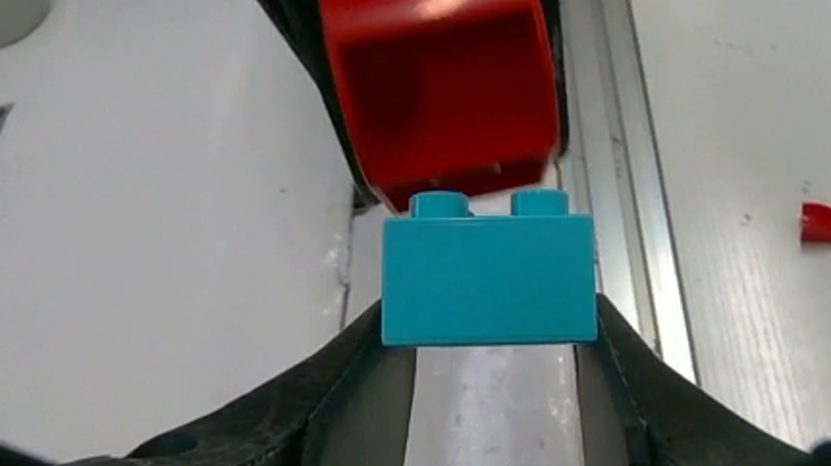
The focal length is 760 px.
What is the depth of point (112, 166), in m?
0.626
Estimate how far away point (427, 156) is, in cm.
12.4
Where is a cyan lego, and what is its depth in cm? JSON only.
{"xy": [498, 280], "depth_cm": 11.5}
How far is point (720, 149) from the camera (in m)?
0.485
